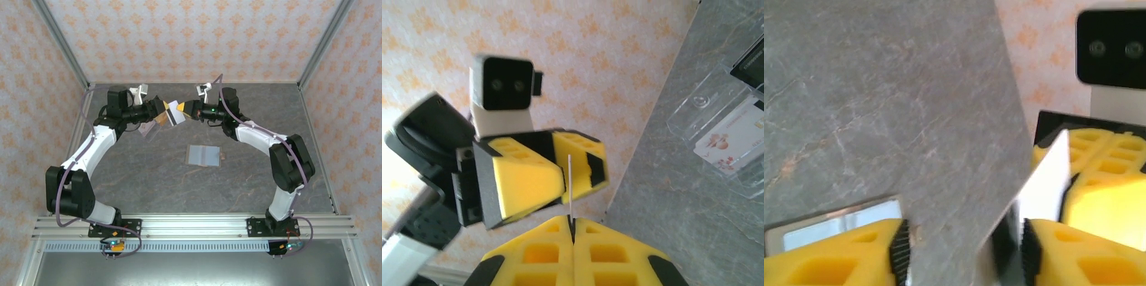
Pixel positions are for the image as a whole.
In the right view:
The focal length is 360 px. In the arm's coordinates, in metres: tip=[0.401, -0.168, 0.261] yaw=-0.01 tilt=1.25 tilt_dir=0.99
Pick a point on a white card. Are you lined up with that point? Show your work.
White card: pixel (1042, 184)
Spot straight below the gripper: (965, 234)
Gap right in the image ≈ 0.022 m
Gap up in the image ≈ 0.015 m
Image right, in the arm's axes = (cos(yaw), sin(yaw)) = (cos(-0.01), sin(-0.01)) = (1.000, -0.010)
Image up, in the arm's axes = (-sin(yaw), cos(yaw)) = (0.010, 1.000)
Move = gap right · image right + gap up · image up = 0.022 · (1.000, -0.010) + 0.015 · (0.010, 1.000) = (0.022, 0.015) m
Goal = tip + move = (0.401, -0.168) + (0.022, 0.015) = (0.423, -0.153) m
Length of the move = √(0.022² + 0.015²) = 0.027 m
Lined up (within 0.02 m)? 0.027 ≥ 0.02, so no
